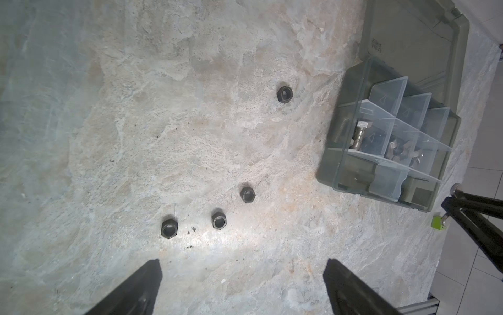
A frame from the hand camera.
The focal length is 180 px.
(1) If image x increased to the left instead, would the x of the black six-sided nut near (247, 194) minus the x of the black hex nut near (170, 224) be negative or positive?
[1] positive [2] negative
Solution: 2
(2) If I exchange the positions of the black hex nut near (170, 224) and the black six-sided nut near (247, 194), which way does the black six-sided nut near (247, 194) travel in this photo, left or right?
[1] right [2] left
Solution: 2
